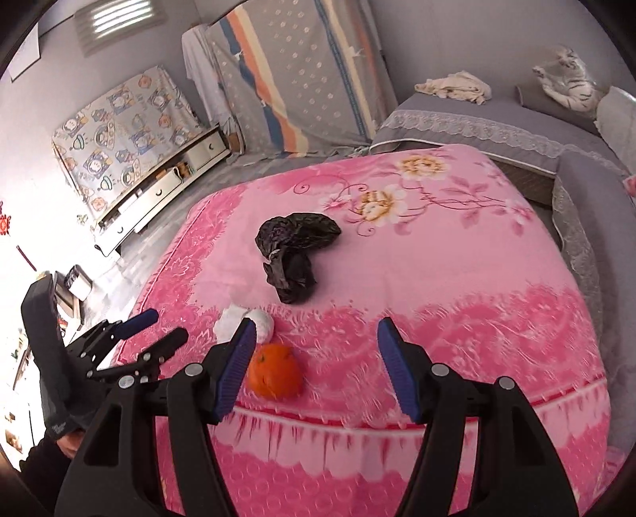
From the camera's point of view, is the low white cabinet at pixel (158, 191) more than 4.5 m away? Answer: No
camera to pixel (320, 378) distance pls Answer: Approximately 0.218 m
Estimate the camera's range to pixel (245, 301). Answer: Approximately 0.311 m
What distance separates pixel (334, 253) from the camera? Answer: Approximately 0.326 m
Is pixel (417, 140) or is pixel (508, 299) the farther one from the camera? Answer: Pixel (417, 140)
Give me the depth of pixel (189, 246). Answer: Approximately 0.448 m
